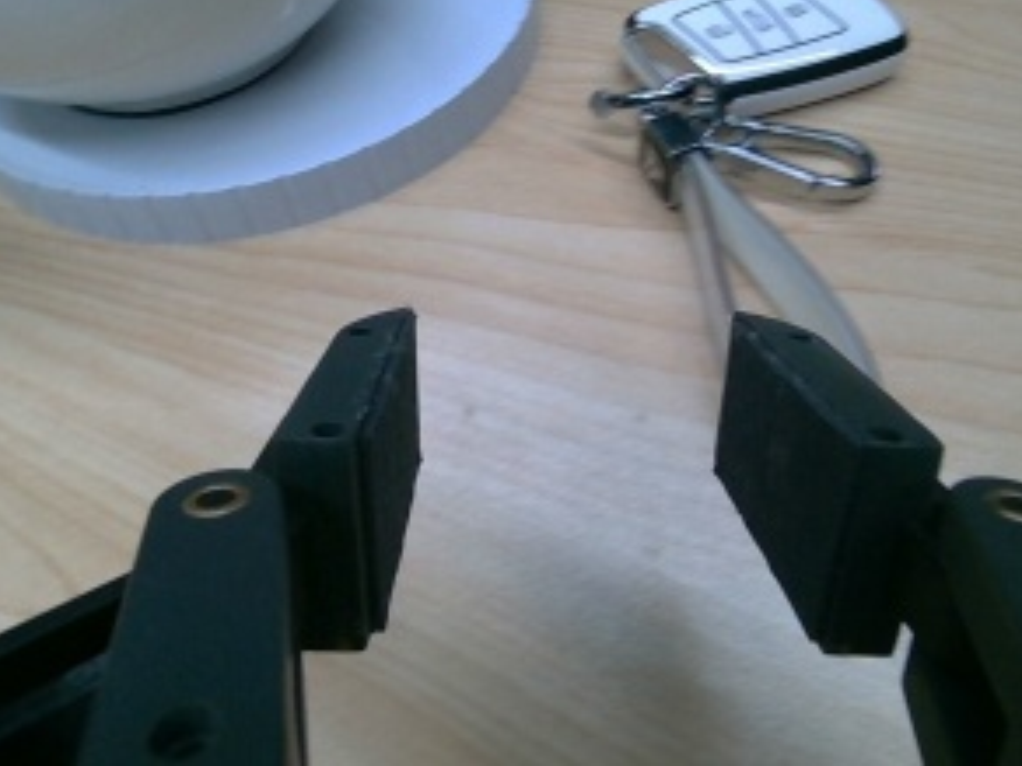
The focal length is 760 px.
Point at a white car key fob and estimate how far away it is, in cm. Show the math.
Position in the image: (785, 33)
Edge pixels: (642, 79), (883, 7)
Apparent span = sqrt((883 - 642)^2 + (79 - 7)^2) = 252 px
Physical span: about 6.6 cm
Distance = focal length * physical span / apparent span = 760 * 6.6 / 252 = 19.9 cm
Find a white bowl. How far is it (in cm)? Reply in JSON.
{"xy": [110, 19], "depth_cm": 14.2}
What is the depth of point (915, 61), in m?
0.204
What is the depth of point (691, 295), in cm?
16.3
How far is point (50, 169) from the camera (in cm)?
17.8
